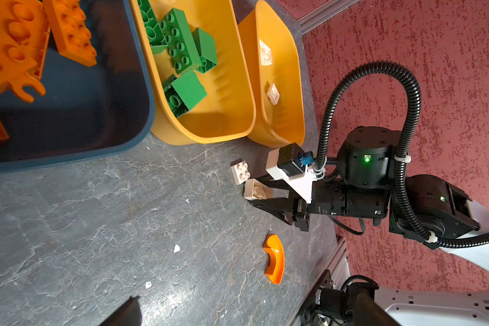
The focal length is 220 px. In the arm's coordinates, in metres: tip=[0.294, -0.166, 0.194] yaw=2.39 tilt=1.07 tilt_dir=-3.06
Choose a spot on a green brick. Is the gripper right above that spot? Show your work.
Green brick: pixel (203, 40)
Going straight down, the gripper lands at: (99, 271)
Offset right in the picture ≈ 0.077 m
Offset up in the picture ≈ 0.283 m
Picture right, in the arm's axes = (cos(yaw), sin(yaw)) = (cos(2.39), sin(2.39)) = (-0.731, 0.683)
Picture up, in the arm's axes = (-sin(yaw), cos(yaw)) = (-0.683, -0.731)
Move = offset right * picture right + offset up * picture up = 0.077 * (-0.731, 0.683) + 0.283 * (-0.683, -0.731) = (-0.250, -0.154) m
Target = tip + move = (0.294, -0.166) + (-0.250, -0.154) = (0.044, -0.320) m
Length of the move = sqrt((-0.250)^2 + (-0.154)^2) = 0.294 m
Lined up (within 0.02 m)? 0.294 >= 0.02, so no
